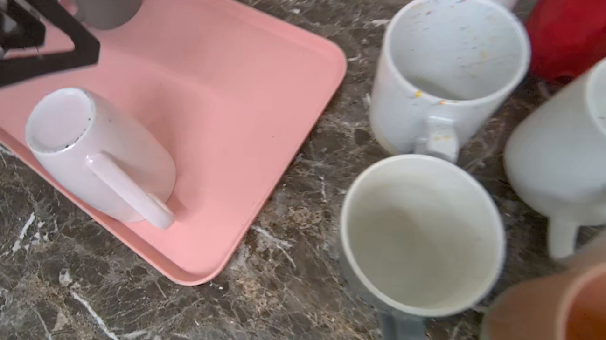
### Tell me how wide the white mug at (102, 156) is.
2.8 in

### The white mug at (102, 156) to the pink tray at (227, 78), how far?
6.6 in

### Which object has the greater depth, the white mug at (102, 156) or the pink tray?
the pink tray

